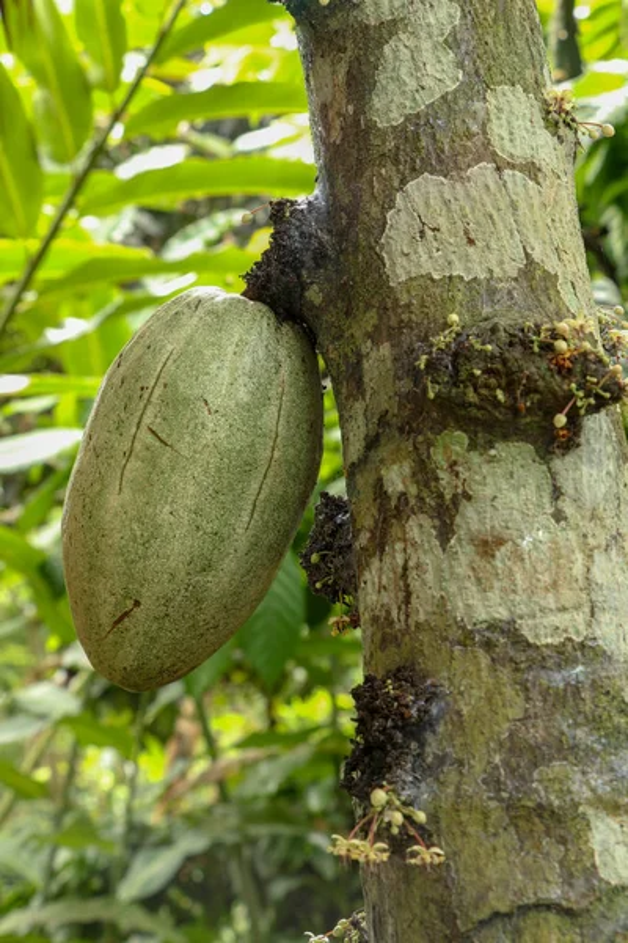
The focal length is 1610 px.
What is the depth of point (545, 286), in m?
0.574
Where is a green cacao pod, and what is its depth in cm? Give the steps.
Position in the image: (189, 483)
Edge pixels: (123, 684), (248, 304)
Apparent size = √((248 − 123)² + (684 − 304)²) = 400 px
Actual size ≈ 16.5 cm
Depth = focal length × actual size ÷ apparent size = 1610 × 16.5 ÷ 400 = 66.4 cm
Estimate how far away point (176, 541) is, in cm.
64.8
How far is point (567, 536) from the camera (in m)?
0.544
